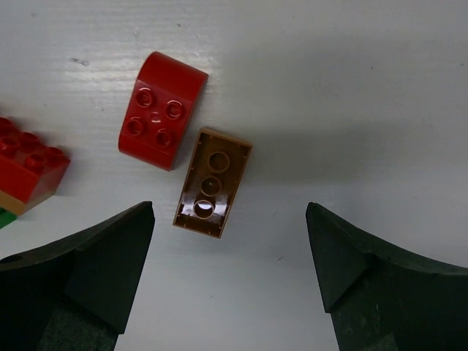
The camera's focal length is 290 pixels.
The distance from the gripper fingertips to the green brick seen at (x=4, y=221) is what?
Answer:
I'd put it at 14.8 centimeters.
